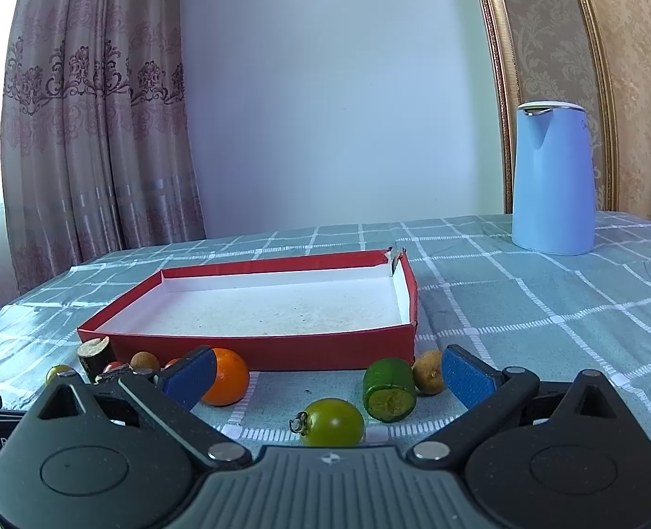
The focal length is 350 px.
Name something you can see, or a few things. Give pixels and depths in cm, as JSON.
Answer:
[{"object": "blue kettle", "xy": [553, 178], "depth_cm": 42.1}, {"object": "brown fruit", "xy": [428, 372], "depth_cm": 20.8}]

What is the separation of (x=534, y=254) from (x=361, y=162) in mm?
829

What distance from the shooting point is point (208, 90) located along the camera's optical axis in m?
1.275

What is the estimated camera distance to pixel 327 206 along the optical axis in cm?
126.9

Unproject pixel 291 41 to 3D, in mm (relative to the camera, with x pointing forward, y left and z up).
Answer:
(1116, 130, 834)

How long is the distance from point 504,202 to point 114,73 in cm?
137.4

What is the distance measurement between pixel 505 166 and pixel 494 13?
0.498 metres

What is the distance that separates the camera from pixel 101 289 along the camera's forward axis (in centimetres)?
49.6

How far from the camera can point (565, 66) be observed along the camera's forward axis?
752mm

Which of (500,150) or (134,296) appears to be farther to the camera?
(500,150)

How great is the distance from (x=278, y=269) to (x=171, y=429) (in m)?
0.376

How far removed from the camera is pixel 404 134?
1.101 meters

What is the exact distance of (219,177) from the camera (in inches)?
54.57

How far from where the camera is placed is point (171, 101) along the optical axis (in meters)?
1.286

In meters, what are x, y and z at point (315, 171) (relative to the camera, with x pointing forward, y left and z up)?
(1.246, 0.037, 0.338)

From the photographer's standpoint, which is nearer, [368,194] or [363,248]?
[363,248]

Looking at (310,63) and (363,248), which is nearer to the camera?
(363,248)

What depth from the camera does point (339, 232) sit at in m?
0.702
